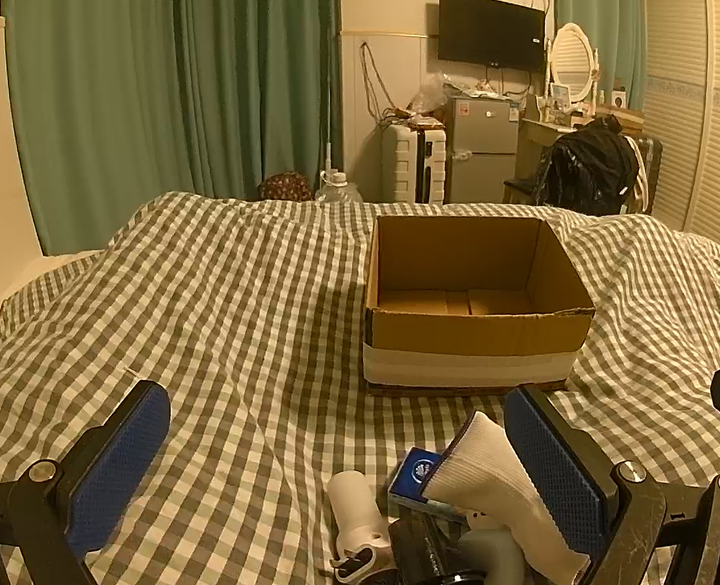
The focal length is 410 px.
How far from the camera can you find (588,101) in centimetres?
217.4

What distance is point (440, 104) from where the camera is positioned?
6.475 ft

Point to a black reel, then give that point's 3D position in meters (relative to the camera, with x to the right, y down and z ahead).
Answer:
(428, 558), at (0.039, 0.145, 0.186)

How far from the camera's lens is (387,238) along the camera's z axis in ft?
1.63

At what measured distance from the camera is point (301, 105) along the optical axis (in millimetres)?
2216

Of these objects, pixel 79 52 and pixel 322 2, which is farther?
pixel 322 2

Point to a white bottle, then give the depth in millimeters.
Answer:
[356,511], 258 millimeters

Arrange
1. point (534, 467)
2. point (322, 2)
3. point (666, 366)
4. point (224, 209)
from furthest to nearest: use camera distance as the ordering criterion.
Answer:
point (322, 2) → point (224, 209) → point (666, 366) → point (534, 467)

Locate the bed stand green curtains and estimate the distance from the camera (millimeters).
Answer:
[174, 36], 1742 millimeters

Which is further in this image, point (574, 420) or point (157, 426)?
point (574, 420)

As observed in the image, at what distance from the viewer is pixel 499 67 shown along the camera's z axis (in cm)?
210.4

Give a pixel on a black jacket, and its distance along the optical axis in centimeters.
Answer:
(590,171), 133.1 centimeters

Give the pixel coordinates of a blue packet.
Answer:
(415, 472)

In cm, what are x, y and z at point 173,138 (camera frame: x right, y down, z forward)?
(-97.7, -80.5, 187.4)

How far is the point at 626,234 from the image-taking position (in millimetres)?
536

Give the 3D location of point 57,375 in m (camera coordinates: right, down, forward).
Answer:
(-0.225, 0.067, 0.239)

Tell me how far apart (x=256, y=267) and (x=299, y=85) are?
203.4 cm

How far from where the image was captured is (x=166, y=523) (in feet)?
0.61

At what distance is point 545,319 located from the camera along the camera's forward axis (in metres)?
0.33

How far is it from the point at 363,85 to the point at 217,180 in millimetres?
1034

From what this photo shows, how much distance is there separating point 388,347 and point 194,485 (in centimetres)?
20.3

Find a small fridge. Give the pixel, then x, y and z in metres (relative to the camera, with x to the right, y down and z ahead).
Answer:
(481,148), at (0.654, -0.754, 2.001)

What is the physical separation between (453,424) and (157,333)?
0.29m
